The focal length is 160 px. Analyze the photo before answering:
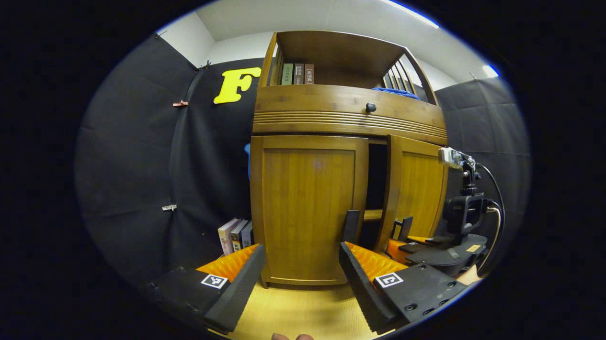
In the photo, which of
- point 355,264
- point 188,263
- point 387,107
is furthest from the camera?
point 188,263

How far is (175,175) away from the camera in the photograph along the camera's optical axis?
2.262ft

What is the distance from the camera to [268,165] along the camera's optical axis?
35.2 cm

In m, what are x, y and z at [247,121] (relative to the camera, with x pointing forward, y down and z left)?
(0.768, -0.305, 0.305)

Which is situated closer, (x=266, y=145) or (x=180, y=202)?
(x=266, y=145)

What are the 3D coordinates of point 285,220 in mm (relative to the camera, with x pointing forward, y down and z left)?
(360, 142, 44)

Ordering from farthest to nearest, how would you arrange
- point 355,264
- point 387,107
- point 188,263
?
point 188,263 > point 387,107 > point 355,264

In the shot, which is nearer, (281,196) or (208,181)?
(281,196)

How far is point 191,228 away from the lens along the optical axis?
736 mm

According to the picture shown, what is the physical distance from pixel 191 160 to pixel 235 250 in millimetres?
636

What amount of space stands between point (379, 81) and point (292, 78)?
534 millimetres

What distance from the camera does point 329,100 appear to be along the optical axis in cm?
33.8

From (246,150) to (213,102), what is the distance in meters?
0.433

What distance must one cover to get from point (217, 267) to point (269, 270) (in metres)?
0.412

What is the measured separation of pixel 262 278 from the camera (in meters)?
0.388

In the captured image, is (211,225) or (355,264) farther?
(211,225)

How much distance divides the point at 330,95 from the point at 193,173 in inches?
33.87

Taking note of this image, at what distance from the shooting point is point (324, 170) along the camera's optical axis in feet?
1.144

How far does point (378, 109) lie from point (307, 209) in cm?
33.7

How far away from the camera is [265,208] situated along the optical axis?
0.359m

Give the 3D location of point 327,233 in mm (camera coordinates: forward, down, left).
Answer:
(357, 183, -64)

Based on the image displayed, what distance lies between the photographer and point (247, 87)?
761 millimetres

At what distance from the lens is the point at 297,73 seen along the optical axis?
0.550 m
